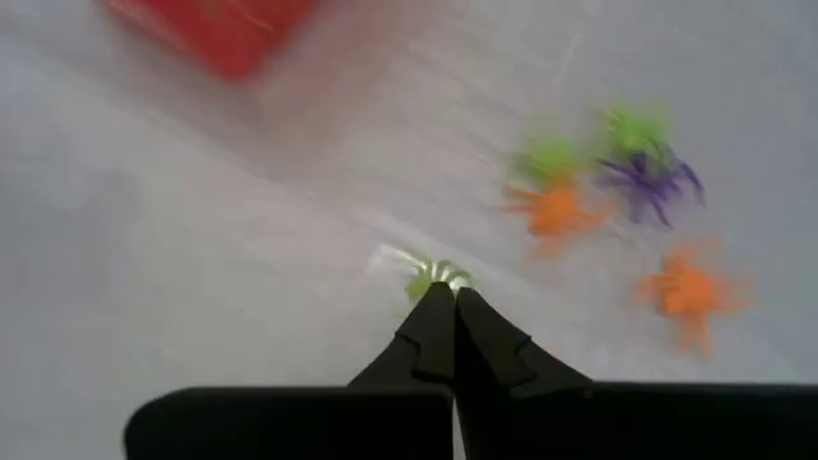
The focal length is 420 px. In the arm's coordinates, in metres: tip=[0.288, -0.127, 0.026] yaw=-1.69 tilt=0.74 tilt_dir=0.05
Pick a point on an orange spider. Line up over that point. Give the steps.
Orange spider: pixel (554, 211)
Going straight down, the gripper lands at: (461, 311)
Error right in the picture ~ 0.030 m
Error up in the picture ~ 0.032 m
Picture right, in the arm's axes = (cos(yaw), sin(yaw)) = (cos(-1.69), sin(-1.69)) = (-0.119, -0.993)
Picture up, in the arm's axes = (-sin(yaw), cos(yaw)) = (0.993, -0.119)
Move = error right * picture right + error up * picture up = 0.030 * (-0.119, -0.993) + 0.032 * (0.993, -0.119) = (0.028, -0.034) m
Goal = tip + move = (0.288, -0.127) + (0.028, -0.034) = (0.316, -0.161) m
Distance to move = sqrt(0.028**2 + (-0.034)**2) = 0.044 m
Lined up before the move (within 0.02 m)? 0.044 >= 0.02, so no
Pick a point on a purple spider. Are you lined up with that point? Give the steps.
Purple spider: pixel (652, 178)
Going straight down, the gripper lands at: (461, 311)
Error right in the picture ~ 0.062 m
Error up in the picture ~ 0.042 m
Picture right, in the arm's axes = (cos(yaw), sin(yaw)) = (cos(-1.69), sin(-1.69)) = (-0.119, -0.993)
Picture up, in the arm's axes = (-sin(yaw), cos(yaw)) = (0.993, -0.119)
Move = error right * picture right + error up * picture up = 0.062 * (-0.119, -0.993) + 0.042 * (0.993, -0.119) = (0.034, -0.067) m
Goal = tip + move = (0.288, -0.127) + (0.034, -0.067) = (0.322, -0.194) m
Distance to move = sqrt(0.034**2 + (-0.067)**2) = 0.075 m
Lined up (within 0.02 m)? 0.075 >= 0.02, so no
